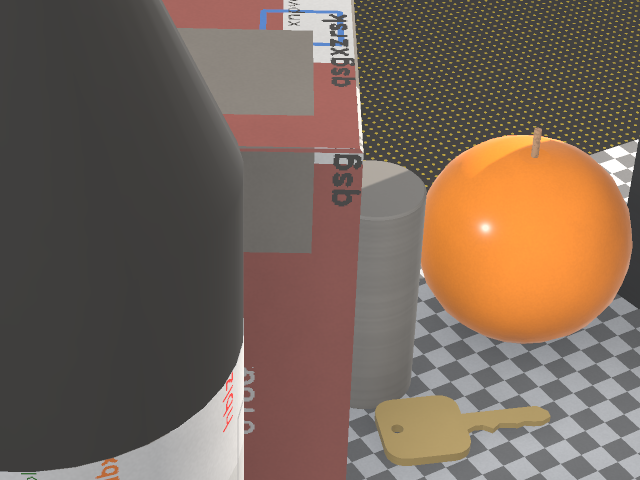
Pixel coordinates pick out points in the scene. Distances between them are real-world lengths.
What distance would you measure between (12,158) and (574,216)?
0.929 ft

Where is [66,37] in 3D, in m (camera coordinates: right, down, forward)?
(-0.038, -0.031, 0.229)

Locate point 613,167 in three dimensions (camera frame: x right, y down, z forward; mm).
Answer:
(119, -29, 615)

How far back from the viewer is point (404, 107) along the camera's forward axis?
1.841 metres

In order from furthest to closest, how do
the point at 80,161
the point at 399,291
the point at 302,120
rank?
the point at 399,291 > the point at 302,120 > the point at 80,161

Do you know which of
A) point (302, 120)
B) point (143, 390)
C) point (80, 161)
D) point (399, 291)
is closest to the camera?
point (80, 161)

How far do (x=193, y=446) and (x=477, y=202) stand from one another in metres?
0.233

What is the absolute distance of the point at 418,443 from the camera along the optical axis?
47.6 cm

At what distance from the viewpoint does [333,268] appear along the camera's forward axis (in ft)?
1.131

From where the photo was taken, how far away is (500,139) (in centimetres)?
51.0

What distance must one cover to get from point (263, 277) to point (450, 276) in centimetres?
15.8

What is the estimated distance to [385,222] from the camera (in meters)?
0.449

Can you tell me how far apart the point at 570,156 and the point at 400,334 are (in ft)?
0.274

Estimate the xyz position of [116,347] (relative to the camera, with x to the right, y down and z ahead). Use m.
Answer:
(-0.033, 0.017, 0.246)

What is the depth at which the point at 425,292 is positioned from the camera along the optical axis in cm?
54.4

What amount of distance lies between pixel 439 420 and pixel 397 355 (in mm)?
25

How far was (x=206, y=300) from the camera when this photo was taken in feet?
0.843

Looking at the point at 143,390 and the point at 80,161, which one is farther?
the point at 143,390

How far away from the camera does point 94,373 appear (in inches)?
9.71

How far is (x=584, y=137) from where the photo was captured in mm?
1797

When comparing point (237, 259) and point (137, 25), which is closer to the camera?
point (137, 25)

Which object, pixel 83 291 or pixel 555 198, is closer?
pixel 83 291
